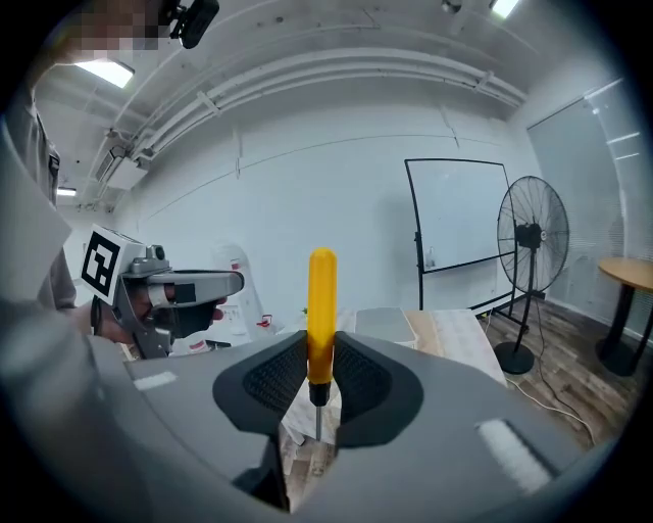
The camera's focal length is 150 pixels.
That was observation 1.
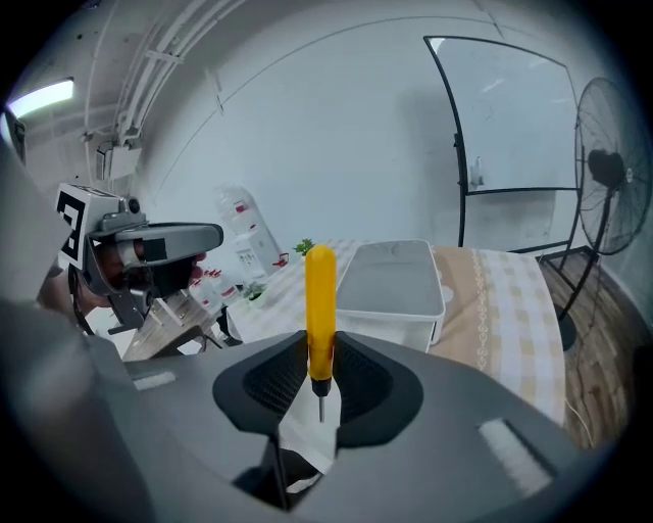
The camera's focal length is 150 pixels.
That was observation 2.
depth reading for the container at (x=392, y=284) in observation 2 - 0.3 m
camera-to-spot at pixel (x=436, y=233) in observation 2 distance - 1.0 m
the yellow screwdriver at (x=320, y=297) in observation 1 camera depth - 0.1 m
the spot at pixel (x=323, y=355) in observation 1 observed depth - 0.1 m
